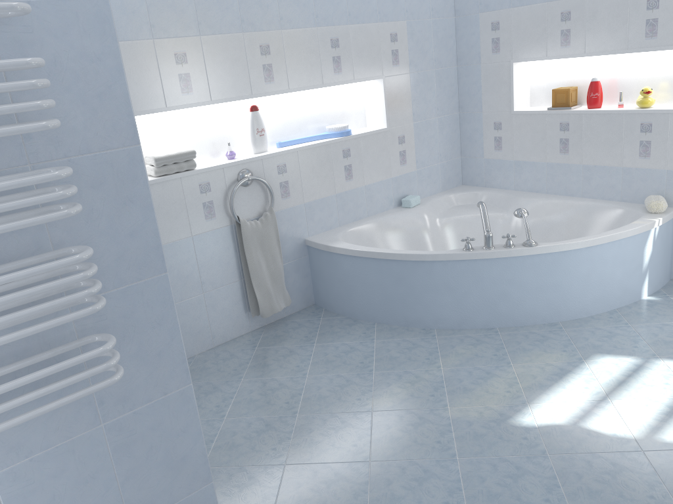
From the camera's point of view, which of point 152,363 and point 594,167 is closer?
point 152,363

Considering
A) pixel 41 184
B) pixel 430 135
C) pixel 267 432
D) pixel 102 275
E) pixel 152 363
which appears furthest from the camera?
pixel 430 135

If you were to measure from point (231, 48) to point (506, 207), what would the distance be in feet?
6.97

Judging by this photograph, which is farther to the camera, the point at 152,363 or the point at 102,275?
the point at 152,363

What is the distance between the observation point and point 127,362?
1.49 meters

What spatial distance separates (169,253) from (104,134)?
1.75 metres

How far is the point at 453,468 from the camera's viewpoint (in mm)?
2151

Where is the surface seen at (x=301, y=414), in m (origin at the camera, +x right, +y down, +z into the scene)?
(-0.15, 0.72, 2.60)

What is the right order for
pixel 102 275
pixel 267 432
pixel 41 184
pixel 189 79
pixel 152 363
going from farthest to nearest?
pixel 189 79
pixel 267 432
pixel 152 363
pixel 102 275
pixel 41 184

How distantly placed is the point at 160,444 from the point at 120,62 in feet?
3.27

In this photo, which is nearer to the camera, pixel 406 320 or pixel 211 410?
pixel 211 410

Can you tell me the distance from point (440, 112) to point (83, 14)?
10.7 ft

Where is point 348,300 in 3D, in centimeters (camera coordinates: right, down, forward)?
(7, 29, 348)

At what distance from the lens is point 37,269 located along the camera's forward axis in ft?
3.89

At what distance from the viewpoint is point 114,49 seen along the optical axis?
4.39ft

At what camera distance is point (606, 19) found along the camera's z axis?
3371 mm

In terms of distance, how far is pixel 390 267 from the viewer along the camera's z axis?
3221mm

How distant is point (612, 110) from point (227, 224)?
2.38 meters

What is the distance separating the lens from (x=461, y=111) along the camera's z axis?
4.33 meters

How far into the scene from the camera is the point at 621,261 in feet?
10.3

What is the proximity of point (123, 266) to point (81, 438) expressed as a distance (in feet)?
1.45

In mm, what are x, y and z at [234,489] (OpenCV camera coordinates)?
(-380, 888, 2179)

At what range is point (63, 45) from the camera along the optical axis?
1.27 meters
